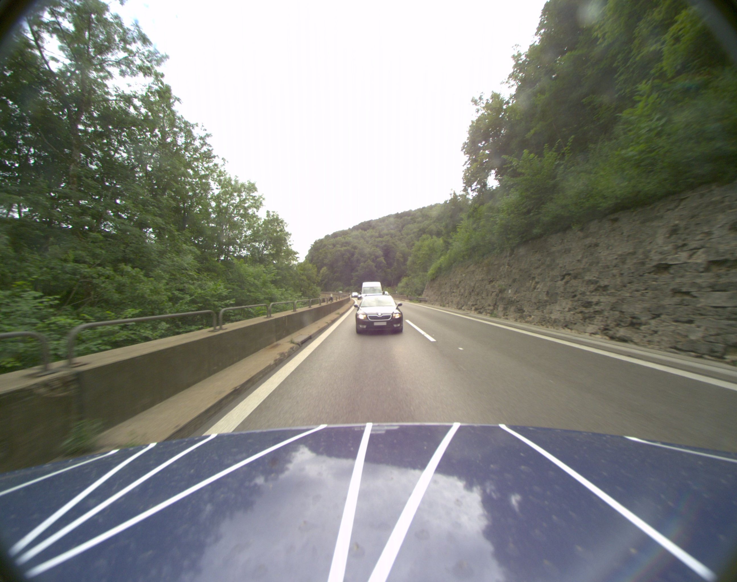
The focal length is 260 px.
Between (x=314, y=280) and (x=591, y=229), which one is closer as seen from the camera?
(x=591, y=229)

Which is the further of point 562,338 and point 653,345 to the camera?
point 562,338

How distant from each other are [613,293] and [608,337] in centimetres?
130

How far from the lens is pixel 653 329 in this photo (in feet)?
20.2

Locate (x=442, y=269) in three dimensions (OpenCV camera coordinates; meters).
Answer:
(7.70, -2.54, 27.37)

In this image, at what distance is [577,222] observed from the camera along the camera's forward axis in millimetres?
9845

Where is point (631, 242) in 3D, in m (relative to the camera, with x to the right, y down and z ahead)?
(7.58, -1.48, 7.49)

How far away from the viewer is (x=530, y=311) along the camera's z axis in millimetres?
10933

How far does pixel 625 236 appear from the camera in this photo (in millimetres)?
7813

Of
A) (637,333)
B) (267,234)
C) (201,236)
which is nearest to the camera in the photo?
(637,333)

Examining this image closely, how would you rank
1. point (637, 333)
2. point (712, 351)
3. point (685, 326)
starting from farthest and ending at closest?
1. point (637, 333)
2. point (685, 326)
3. point (712, 351)

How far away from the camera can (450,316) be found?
15489mm

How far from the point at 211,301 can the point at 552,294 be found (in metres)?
15.9

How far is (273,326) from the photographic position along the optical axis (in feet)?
23.7

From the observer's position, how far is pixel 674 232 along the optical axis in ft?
21.2

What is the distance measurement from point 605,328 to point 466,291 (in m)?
11.9

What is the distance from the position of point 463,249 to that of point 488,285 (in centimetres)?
699

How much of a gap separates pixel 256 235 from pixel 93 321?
23306mm

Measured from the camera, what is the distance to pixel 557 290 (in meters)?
9.86

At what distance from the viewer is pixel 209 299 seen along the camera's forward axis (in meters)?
13.8

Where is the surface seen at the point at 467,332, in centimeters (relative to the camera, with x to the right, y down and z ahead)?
(373, 145, 989)

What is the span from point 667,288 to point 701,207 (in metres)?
2.01

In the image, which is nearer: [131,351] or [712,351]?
[712,351]
